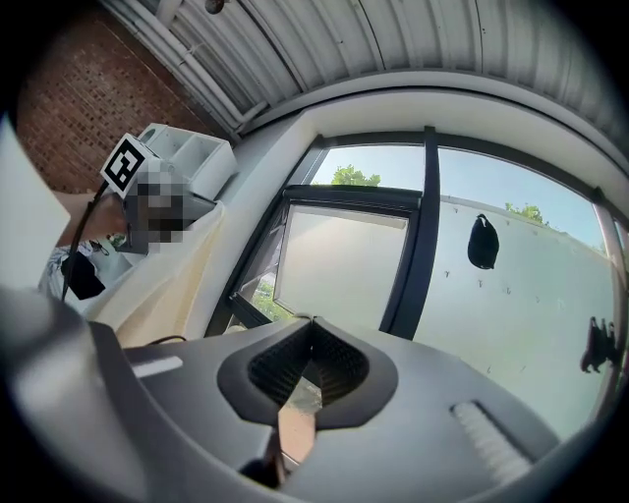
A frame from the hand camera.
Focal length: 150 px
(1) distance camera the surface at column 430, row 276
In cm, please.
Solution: In this image, the depth of the surface at column 430, row 276 is roughly 44.7cm.
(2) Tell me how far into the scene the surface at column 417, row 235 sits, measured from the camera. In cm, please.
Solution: From where the picture was taken, the surface at column 417, row 235 is about 54.0cm away.
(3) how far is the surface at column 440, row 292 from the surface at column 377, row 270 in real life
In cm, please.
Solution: Between the surface at column 377, row 270 and the surface at column 440, row 292, the distance is 30.2cm.
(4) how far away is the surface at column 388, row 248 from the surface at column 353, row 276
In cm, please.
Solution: The segment joining the surface at column 353, row 276 and the surface at column 388, row 248 has a length of 23.7cm.
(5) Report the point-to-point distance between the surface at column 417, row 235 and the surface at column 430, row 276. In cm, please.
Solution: The vector from the surface at column 417, row 235 to the surface at column 430, row 276 has a length of 17.9cm.
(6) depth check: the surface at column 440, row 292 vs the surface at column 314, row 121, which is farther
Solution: Of the surface at column 440, row 292 and the surface at column 314, row 121, the camera is farther from the surface at column 314, row 121.
